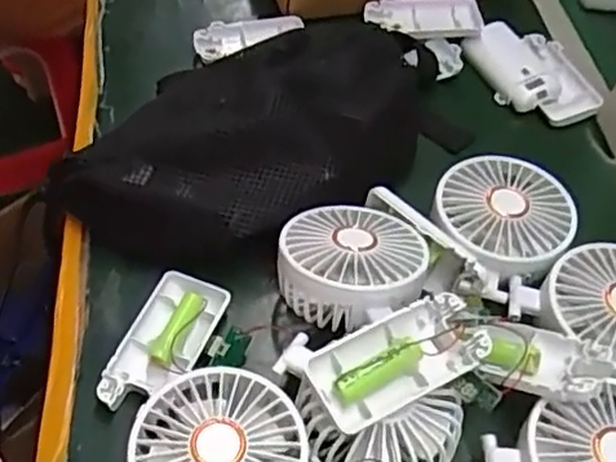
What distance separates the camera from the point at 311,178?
0.47 metres

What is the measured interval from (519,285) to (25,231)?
2.727ft

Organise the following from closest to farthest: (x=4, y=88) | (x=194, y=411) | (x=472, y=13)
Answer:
(x=194, y=411)
(x=472, y=13)
(x=4, y=88)

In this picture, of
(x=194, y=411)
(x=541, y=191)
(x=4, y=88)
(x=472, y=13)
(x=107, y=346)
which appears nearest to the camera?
(x=194, y=411)

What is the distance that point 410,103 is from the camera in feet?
1.86

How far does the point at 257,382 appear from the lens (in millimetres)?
386

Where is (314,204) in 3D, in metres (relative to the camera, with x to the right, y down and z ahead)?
(0.004, -0.017, 0.459)

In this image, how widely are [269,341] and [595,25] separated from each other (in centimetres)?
50.4

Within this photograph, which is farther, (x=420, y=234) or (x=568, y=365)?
(x=420, y=234)

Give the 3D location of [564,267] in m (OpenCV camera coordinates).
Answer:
(0.154, 0.022, 0.448)

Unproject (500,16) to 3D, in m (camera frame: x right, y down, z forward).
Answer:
(0.162, -0.182, 0.628)

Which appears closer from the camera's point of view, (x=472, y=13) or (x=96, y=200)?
(x=96, y=200)

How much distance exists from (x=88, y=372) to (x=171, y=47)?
0.30 metres

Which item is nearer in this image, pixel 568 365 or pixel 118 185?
pixel 568 365

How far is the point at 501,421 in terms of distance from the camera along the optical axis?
40.9 centimetres

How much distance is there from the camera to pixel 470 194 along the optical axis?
0.48m

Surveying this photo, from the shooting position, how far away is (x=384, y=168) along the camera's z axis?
49.2 centimetres

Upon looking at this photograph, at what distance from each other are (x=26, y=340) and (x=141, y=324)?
75.8 centimetres

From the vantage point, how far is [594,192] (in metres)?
0.55

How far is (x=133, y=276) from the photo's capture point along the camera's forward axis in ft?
1.53

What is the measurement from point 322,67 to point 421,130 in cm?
10.4

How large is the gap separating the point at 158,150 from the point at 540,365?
265mm

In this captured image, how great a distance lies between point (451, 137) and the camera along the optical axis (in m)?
0.56
